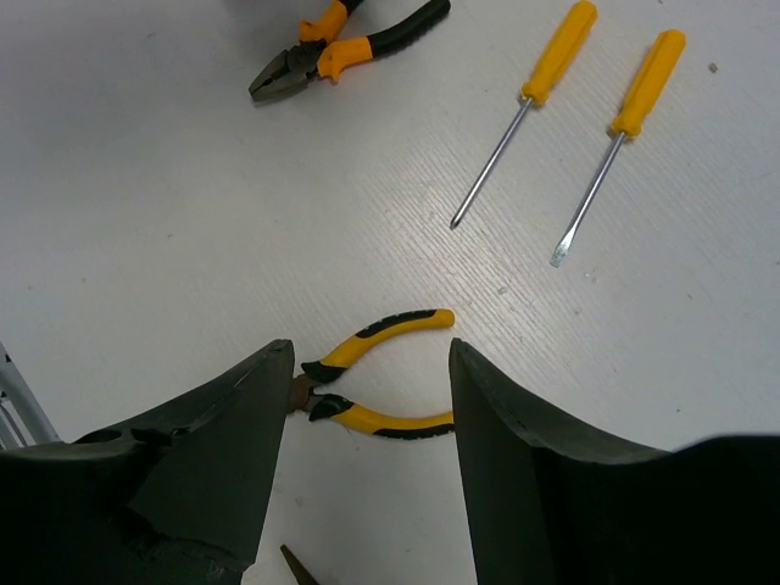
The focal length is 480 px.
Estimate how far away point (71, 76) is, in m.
0.330
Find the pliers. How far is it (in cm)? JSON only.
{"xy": [318, 57], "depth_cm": 30.6}
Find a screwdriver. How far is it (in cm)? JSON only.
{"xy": [648, 84], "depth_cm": 28.6}
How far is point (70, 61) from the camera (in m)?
0.332
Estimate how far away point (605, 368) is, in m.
0.287
